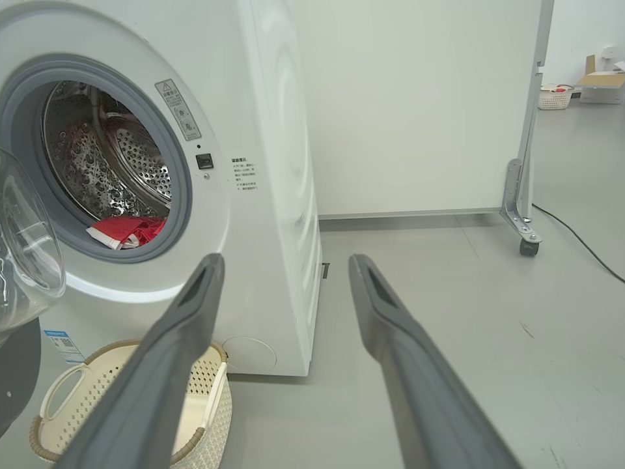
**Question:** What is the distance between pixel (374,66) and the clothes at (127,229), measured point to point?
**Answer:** approx. 69.0 cm

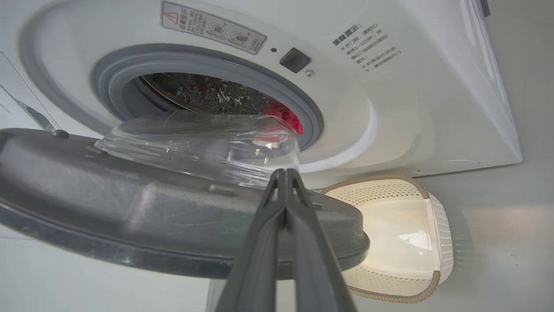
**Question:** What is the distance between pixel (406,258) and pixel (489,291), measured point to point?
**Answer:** approx. 12.8 cm

